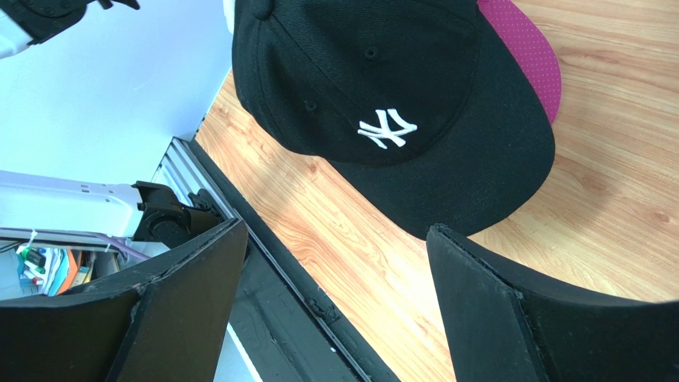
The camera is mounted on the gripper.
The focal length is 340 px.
Pushing the white NY logo over toward the magenta fabric cap seen at (527,43): left or right, camera view?
A: right
B: left
Answer: A
To measure how far the magenta fabric cap seen at (527,43) is from the gripper, holding the tape's zero end at the magenta fabric cap seen at (527,43), which way would the tape run as seen from the camera, right or left?
A: right
B: left
Answer: B
If y increases upward from the bottom of the image, is the y of the magenta fabric cap seen at (527,43) minus the y of the white NY logo positive or negative?
A: negative
B: positive
Answer: B
